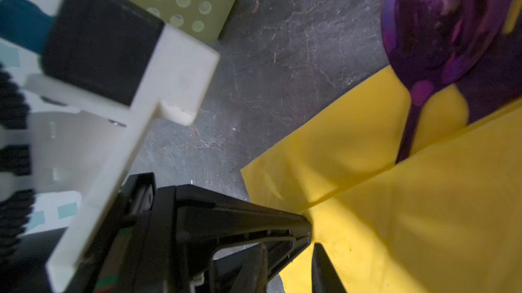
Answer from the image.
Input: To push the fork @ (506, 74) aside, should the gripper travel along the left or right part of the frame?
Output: right
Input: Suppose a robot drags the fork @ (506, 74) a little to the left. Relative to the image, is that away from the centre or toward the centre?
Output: toward the centre
